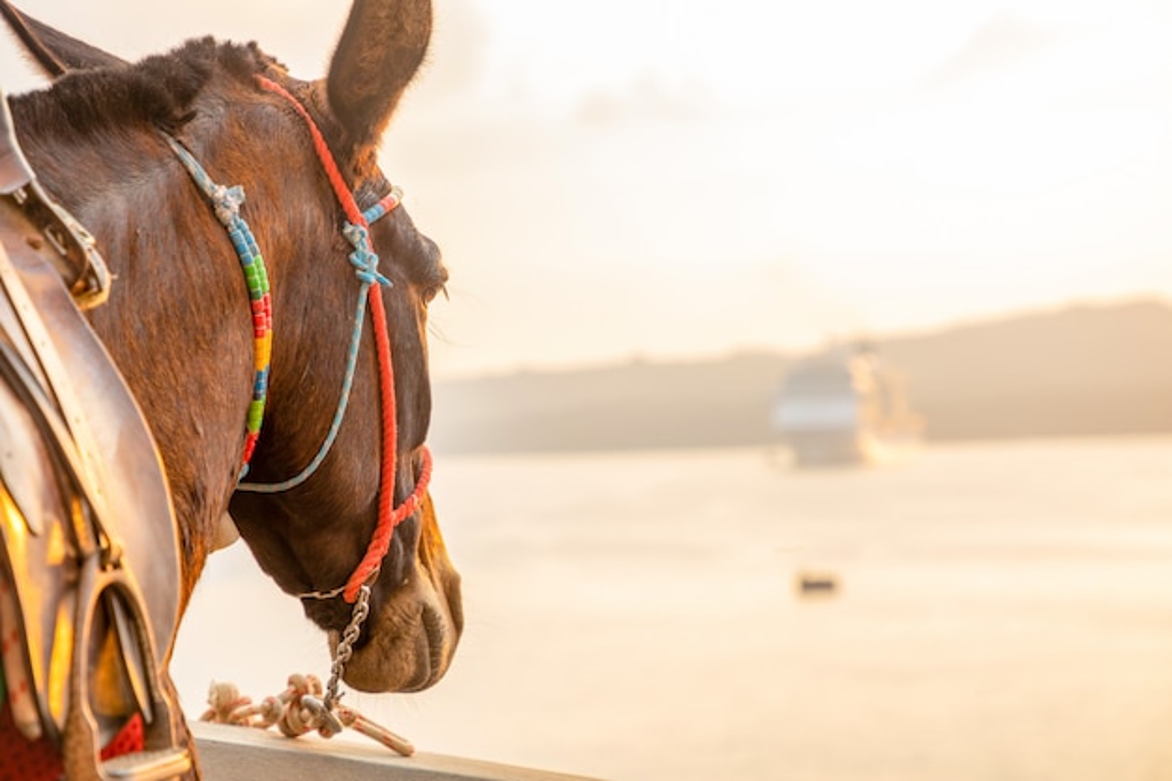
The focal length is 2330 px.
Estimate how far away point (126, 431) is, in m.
1.975
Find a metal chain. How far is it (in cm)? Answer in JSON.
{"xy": [347, 645], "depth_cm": 243.4}
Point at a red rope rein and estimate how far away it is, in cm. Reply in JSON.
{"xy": [384, 375], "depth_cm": 228.9}
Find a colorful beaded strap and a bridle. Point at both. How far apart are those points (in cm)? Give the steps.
Colorful beaded strap: at (255, 289), depth ≈ 215.6 cm
Bridle: at (380, 345), depth ≈ 228.1 cm
Offset across the image ≈ 11.6 cm
Depth offset = 228.1 - 215.6 = 12.5 cm
Straight-line distance = √(offset across the image² + depth offset²) = √(11.6² + 12.5²) = 17.1 cm
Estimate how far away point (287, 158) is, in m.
2.235
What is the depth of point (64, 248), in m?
1.980
